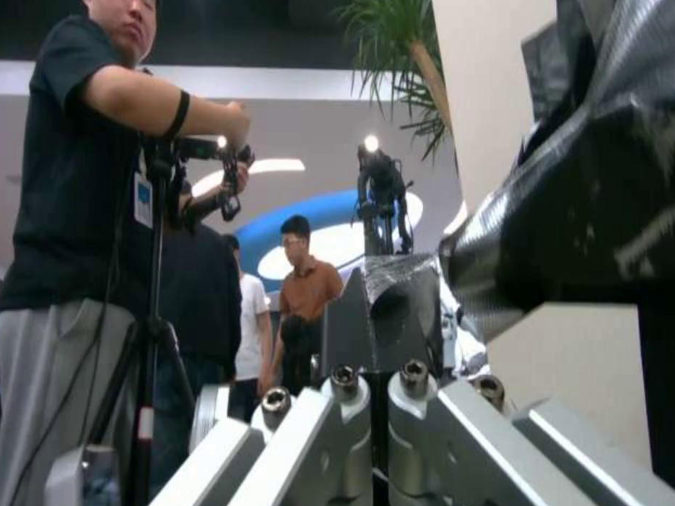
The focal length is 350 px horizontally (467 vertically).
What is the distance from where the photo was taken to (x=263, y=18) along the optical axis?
4.701 m

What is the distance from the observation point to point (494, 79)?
63.7 cm

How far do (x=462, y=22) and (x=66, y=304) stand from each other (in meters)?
0.957

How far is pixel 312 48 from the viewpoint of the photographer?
4.753m

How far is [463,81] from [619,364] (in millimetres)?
521

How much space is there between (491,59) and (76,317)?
0.921m

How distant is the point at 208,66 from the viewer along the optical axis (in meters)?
4.563

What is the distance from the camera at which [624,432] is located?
1.259 ft

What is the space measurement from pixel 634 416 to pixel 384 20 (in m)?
1.417

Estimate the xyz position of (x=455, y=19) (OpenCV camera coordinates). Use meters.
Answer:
(0.265, -0.392, 0.781)

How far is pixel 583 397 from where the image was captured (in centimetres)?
43.8

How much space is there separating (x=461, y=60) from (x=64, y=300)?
93.5cm

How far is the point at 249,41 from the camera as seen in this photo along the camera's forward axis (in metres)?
4.693

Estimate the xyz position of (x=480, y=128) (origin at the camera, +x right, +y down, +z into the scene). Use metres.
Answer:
(0.283, -0.184, 0.691)

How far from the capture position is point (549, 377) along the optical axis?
0.498 meters

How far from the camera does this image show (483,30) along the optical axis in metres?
0.666

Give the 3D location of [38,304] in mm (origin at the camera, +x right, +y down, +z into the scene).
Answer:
(-624, 80, 721)
